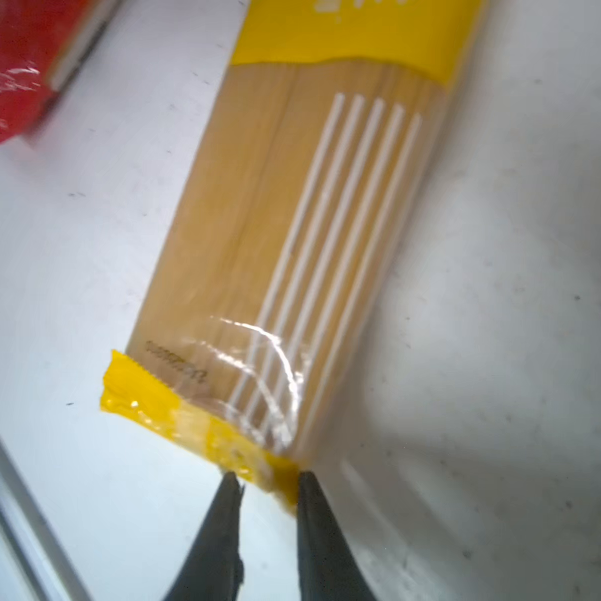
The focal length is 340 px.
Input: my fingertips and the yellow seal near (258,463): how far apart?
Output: 0.7cm.
